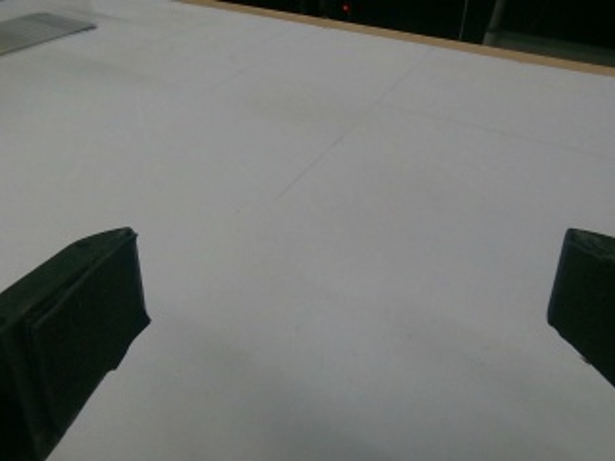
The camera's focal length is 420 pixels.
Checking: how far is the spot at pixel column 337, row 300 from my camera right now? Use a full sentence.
From where the picture was taken, the spot at pixel column 337, row 300 is about 166 millimetres away.

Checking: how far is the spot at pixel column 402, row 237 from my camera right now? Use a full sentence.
From where the picture was taken, the spot at pixel column 402, row 237 is about 194 millimetres away.

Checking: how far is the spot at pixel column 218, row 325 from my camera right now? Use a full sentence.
From where the picture was taken, the spot at pixel column 218, row 325 is about 156 millimetres away.

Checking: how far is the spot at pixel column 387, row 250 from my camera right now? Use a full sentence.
From where the picture was taken, the spot at pixel column 387, row 250 is about 187 millimetres away.

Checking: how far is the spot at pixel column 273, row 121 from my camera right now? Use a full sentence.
From where the picture was taken, the spot at pixel column 273, row 121 is about 278 millimetres away.

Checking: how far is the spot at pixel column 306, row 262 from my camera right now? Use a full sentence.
From where the picture was taken, the spot at pixel column 306, row 262 is about 182 millimetres away.

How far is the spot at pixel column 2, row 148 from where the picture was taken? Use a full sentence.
Looking through the camera, the spot at pixel column 2, row 148 is about 250 millimetres away.

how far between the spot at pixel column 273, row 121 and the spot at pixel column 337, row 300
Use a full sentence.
Going straight from the spot at pixel column 273, row 121 to the spot at pixel column 337, row 300 covers 154 millimetres.

